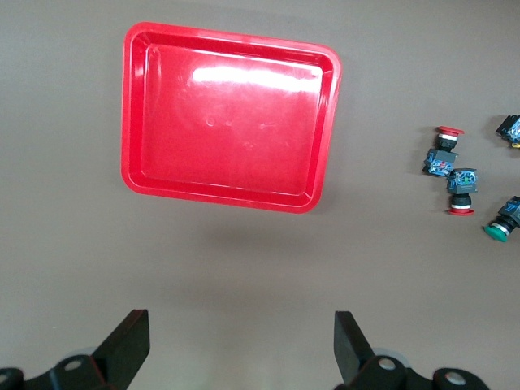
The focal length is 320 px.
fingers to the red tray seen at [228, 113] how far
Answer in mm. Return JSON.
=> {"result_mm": 412}
